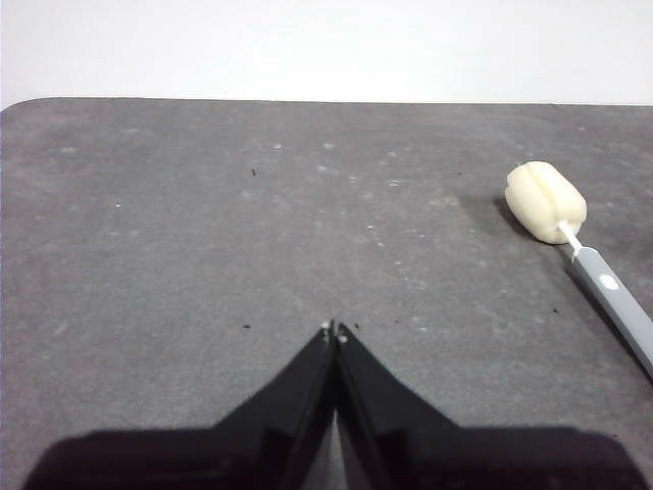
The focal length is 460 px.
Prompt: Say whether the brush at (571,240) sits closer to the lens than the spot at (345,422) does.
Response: No.

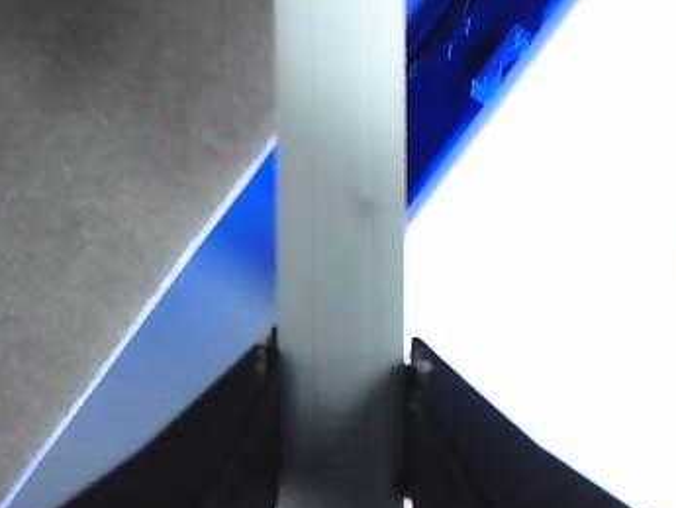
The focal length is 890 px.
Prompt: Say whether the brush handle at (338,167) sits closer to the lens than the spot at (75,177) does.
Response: Yes.

